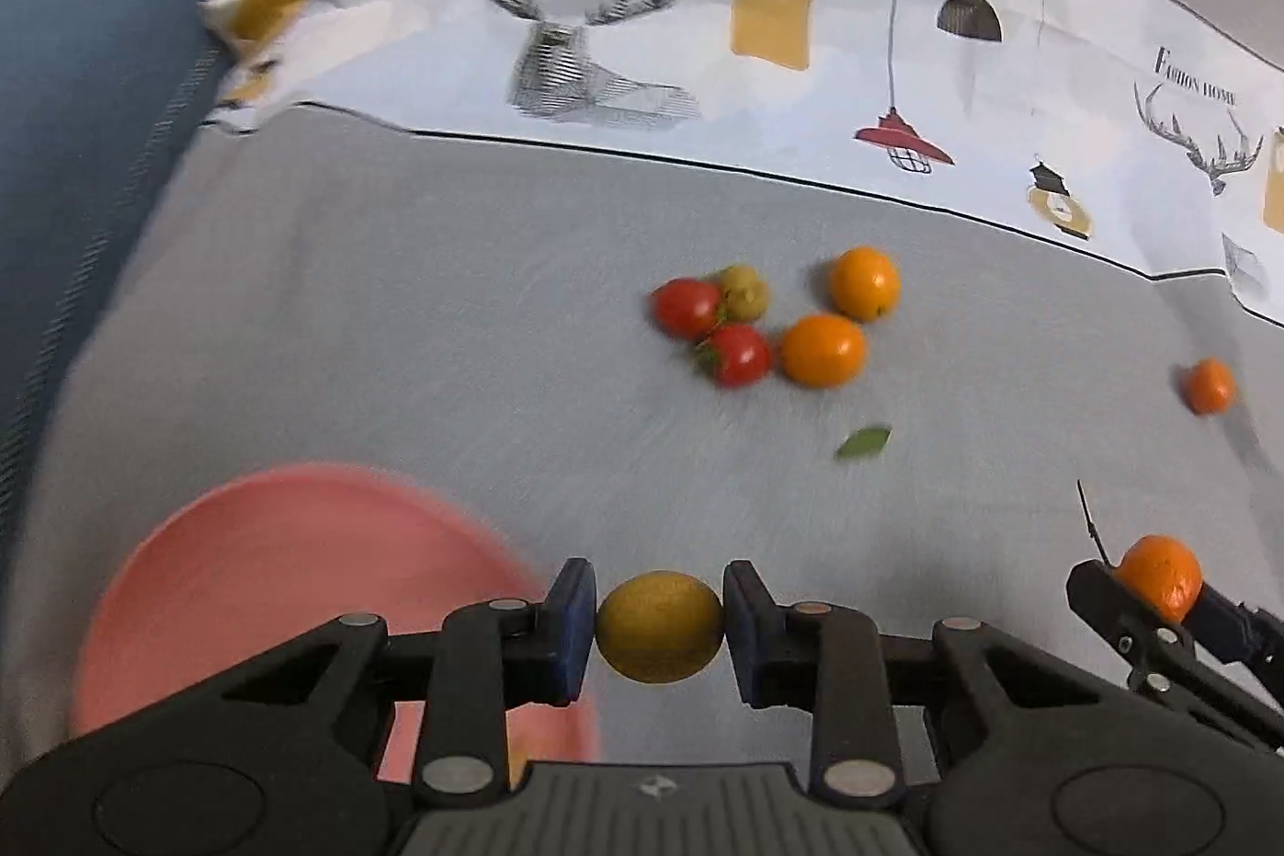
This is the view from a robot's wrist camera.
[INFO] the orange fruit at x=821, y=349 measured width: 4.3 cm.
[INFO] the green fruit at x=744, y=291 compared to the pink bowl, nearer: The pink bowl.
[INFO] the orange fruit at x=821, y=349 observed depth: 31.5 cm.
